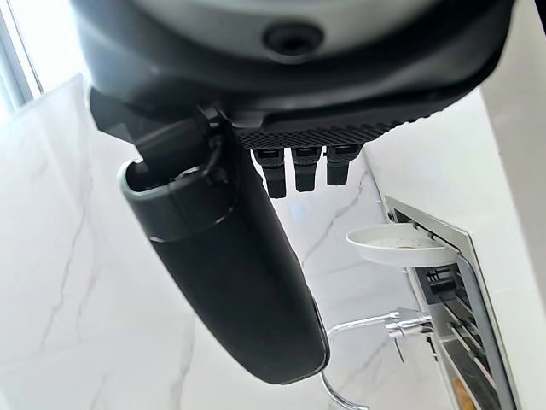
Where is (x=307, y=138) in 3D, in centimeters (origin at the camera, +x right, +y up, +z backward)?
(1.1, 2.5, -8.4)

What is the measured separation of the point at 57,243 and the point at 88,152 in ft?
1.06

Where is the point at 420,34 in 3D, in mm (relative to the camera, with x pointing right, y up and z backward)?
(24, 30, -42)

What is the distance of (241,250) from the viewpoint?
62mm

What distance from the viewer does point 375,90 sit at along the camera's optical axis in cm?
4.9

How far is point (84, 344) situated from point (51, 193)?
0.51 metres

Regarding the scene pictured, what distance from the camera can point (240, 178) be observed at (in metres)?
0.06

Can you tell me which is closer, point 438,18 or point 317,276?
point 438,18

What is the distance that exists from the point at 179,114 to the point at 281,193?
0.414 feet

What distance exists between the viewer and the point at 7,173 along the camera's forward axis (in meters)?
0.84

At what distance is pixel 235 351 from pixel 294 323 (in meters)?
0.02

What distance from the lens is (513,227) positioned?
0.486 ft

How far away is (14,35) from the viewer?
83.2cm

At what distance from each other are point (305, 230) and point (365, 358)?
1.254 ft

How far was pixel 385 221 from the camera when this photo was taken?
2.086 ft

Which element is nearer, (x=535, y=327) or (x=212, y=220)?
(x=212, y=220)

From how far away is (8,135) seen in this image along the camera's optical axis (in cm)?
81.4

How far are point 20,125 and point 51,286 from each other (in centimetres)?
52.7

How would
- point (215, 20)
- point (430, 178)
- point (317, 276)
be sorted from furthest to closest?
point (317, 276)
point (430, 178)
point (215, 20)

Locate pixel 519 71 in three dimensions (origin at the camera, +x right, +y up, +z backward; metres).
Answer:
(0.129, 0.076, -0.133)

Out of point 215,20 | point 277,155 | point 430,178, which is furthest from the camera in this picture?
point 430,178

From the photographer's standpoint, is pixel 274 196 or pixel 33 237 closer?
pixel 274 196

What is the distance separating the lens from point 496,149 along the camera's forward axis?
144 mm
